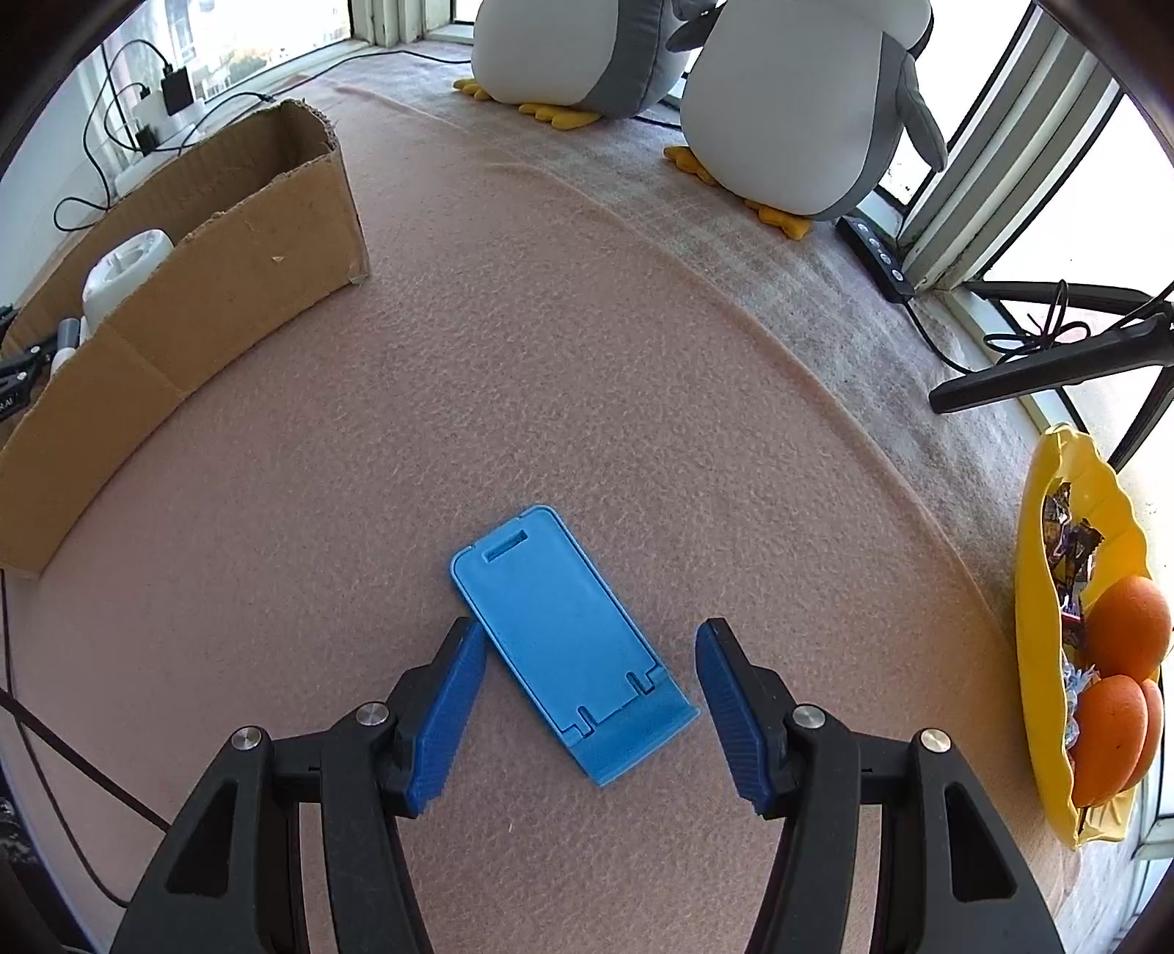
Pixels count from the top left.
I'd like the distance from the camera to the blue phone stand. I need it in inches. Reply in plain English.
Maybe 5 in.
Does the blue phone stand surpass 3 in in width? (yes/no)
No.
